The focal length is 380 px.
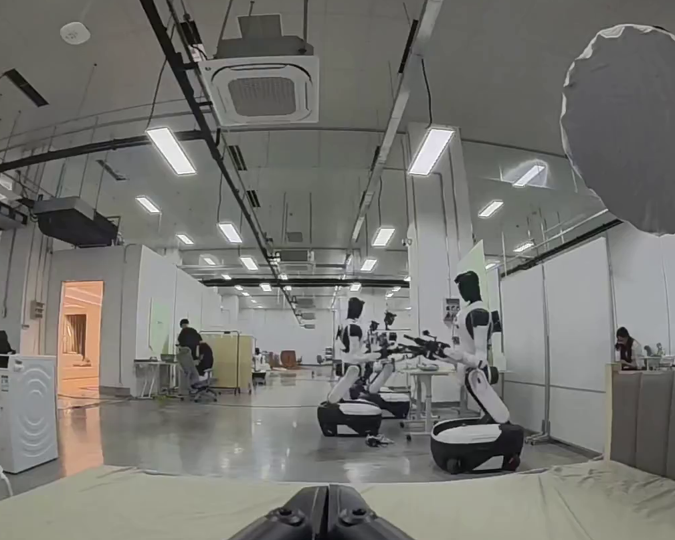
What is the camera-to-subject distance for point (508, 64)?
5179 mm

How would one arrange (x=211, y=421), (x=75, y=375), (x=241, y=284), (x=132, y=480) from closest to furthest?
(x=132, y=480)
(x=211, y=421)
(x=75, y=375)
(x=241, y=284)

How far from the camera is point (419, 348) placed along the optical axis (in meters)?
2.95

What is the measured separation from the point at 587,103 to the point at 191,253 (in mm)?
8976

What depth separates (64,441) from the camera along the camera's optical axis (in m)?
2.84

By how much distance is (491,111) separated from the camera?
649.1 centimetres

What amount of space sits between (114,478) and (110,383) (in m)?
6.88

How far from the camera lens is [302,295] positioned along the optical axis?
869.5 cm

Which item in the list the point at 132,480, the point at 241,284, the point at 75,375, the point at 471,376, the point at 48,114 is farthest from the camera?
the point at 241,284

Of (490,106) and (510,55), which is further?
(490,106)

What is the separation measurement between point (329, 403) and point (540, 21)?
580.7 cm

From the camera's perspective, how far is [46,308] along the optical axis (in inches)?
262.96

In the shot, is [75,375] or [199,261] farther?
[199,261]

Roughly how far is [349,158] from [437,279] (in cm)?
333.6

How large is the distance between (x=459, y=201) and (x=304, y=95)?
438.2cm

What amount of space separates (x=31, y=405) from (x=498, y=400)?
3524mm

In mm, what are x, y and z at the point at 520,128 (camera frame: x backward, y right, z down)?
(-6926, 3679, -2961)

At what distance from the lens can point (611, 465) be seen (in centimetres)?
102.8

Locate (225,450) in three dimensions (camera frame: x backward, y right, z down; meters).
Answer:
(-3.296, -1.090, 1.730)

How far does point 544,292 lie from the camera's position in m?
3.53

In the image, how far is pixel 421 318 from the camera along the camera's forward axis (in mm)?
6463

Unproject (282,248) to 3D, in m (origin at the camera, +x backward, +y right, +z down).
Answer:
(-9.325, -1.345, -0.541)

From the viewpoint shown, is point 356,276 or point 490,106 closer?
point 490,106
